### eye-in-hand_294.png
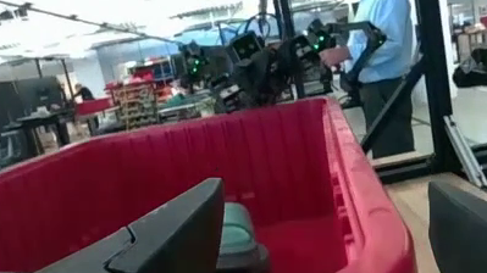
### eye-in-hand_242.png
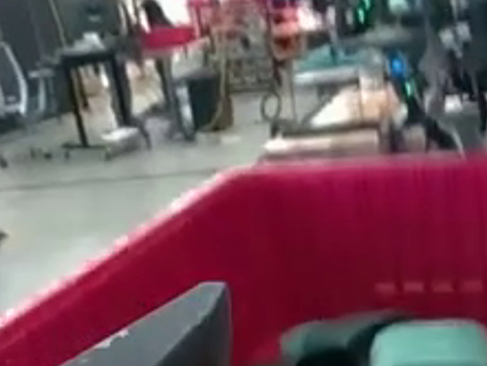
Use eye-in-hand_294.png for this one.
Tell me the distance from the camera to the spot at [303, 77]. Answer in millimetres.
615 mm.
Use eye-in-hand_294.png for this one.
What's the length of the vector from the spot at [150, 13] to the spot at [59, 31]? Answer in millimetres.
1246 mm.
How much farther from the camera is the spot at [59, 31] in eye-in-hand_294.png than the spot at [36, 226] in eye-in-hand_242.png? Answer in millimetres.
1015 mm.
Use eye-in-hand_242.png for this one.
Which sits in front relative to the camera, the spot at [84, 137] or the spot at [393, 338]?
The spot at [393, 338].
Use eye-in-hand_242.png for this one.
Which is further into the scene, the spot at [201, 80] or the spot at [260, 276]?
The spot at [201, 80].
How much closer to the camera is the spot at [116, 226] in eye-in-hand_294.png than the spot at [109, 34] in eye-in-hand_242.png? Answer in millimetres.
5359 mm.
